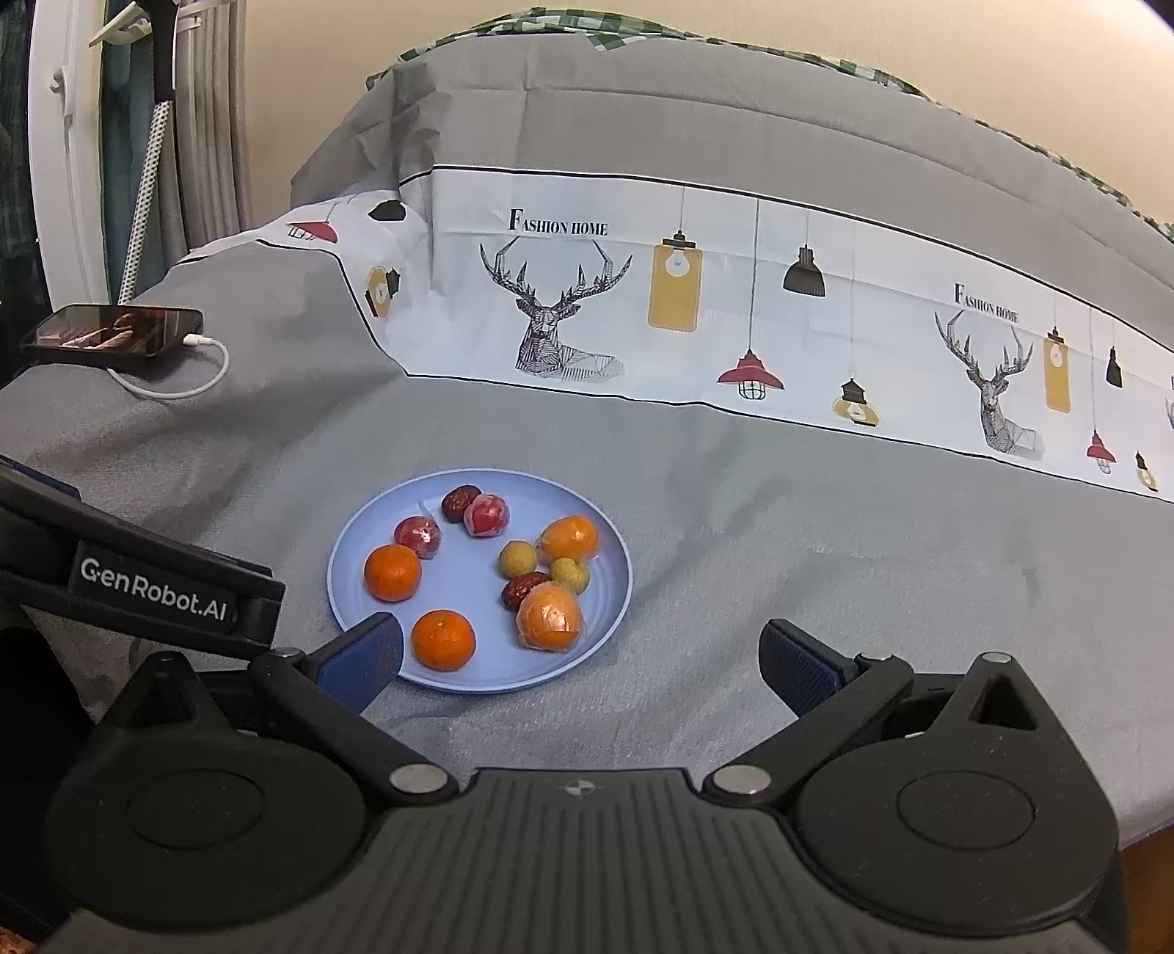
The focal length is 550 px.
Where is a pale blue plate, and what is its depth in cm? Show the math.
Location: (462, 577)
Endpoints: (326, 581), (632, 581)
Apparent span = 632 − 326 = 306 px
Real span ≈ 20.1 cm
Distance from the camera = focal length × real span / apparent span = 550 × 20.1 / 306 = 36.1 cm
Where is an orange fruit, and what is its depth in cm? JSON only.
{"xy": [442, 634], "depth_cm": 30.1}
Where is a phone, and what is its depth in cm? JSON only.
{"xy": [128, 332], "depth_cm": 28.6}
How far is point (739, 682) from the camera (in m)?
0.314
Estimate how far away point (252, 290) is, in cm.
40.0
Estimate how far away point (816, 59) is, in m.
0.626
